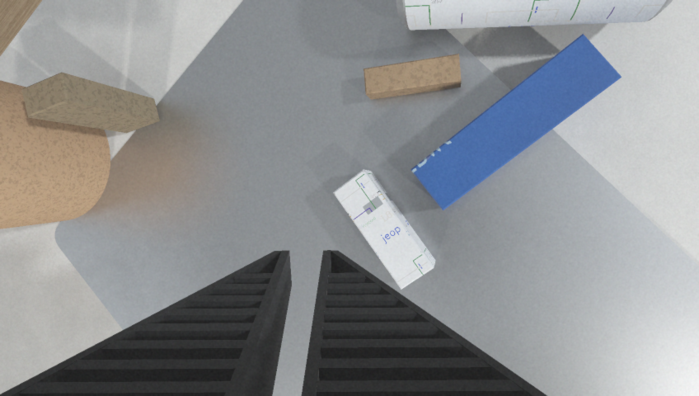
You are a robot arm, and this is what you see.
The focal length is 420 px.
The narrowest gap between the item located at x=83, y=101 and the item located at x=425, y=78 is 15.1 centimetres.
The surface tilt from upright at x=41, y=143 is 2 deg.
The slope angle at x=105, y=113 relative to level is 89 deg.
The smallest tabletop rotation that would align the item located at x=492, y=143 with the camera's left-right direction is 38 deg.
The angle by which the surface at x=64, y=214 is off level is 87 deg.
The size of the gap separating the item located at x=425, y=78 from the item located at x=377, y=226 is 4.4 centimetres.
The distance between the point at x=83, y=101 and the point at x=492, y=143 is 22.4 centimetres.
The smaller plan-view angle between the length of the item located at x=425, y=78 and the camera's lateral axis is 5 deg.
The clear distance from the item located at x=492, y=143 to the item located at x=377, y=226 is 2.2 centimetres.
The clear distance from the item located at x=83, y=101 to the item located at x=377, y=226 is 14.3 centimetres.
